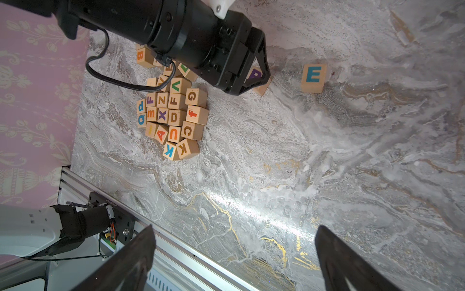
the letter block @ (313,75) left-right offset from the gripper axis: right 111 millimetres
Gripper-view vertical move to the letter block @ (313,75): up
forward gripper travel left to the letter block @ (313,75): 179 millimetres
